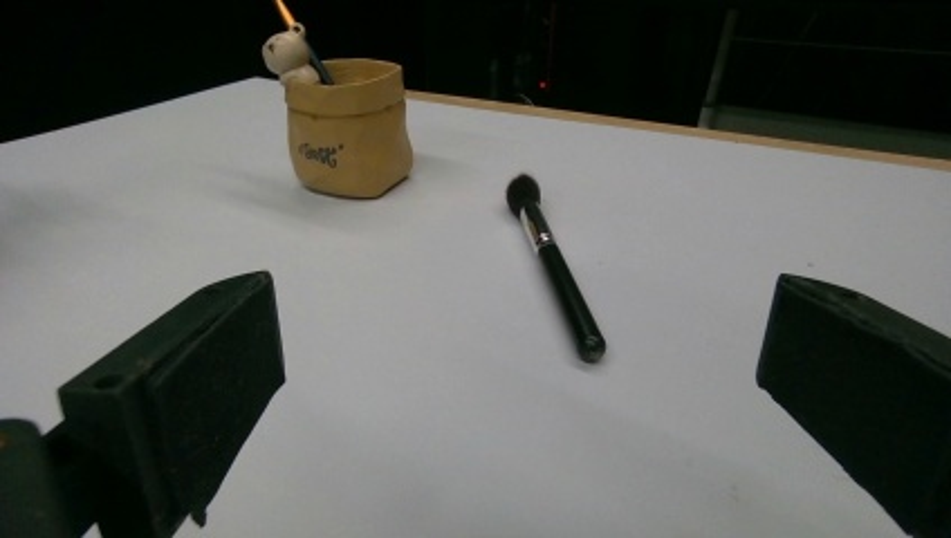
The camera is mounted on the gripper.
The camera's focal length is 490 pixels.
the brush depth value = 22.8 cm
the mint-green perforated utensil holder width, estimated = Not found
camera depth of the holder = 30.3 cm
